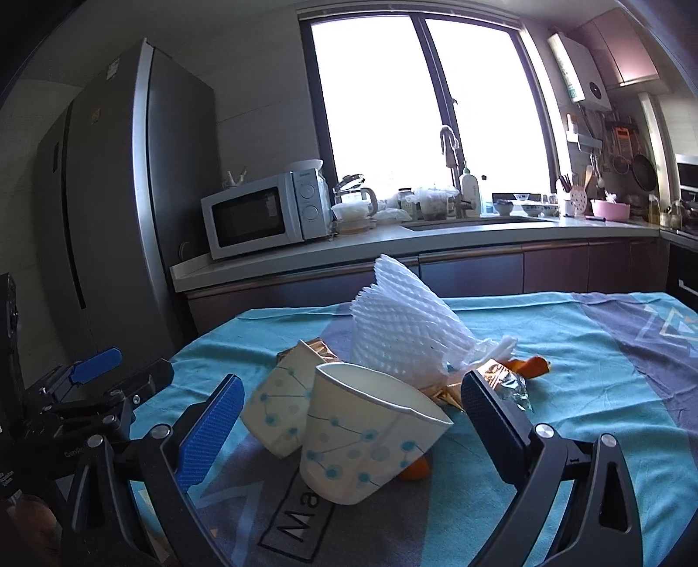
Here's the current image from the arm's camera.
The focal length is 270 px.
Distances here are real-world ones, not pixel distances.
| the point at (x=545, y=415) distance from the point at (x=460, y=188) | 1144 mm |
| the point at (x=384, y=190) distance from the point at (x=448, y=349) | 1222 mm |
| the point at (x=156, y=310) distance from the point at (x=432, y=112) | 1536 mm |
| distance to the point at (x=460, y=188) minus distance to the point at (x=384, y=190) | -170 mm |
